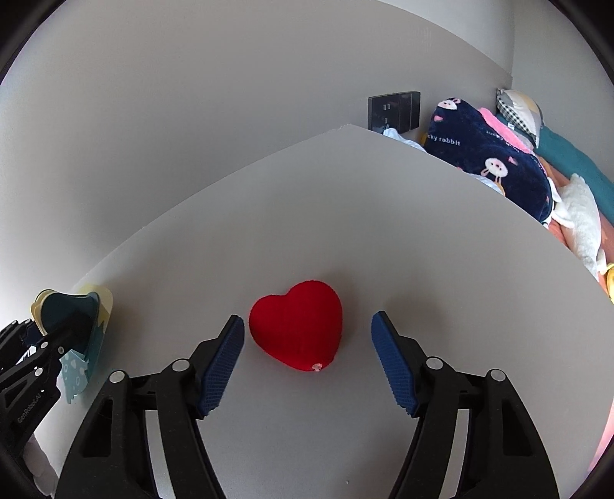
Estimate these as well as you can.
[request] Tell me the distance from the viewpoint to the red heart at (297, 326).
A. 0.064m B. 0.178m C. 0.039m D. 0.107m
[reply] D
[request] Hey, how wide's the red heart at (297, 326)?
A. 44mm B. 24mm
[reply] A
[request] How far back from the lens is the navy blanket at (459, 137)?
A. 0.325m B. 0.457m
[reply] A
